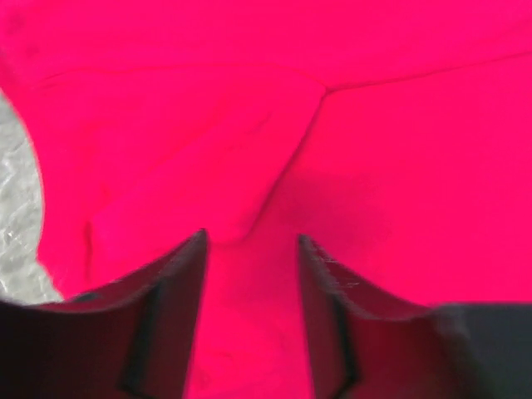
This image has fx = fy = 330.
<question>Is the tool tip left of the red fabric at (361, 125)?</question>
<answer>yes</answer>
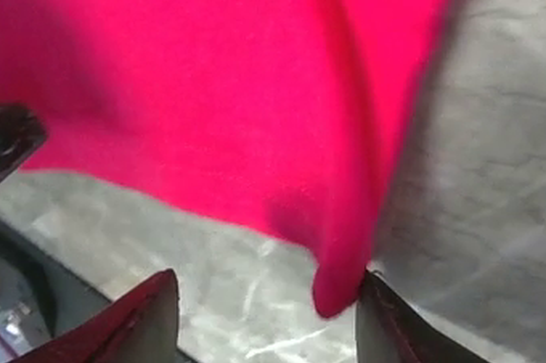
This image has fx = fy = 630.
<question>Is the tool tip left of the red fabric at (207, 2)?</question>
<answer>no</answer>
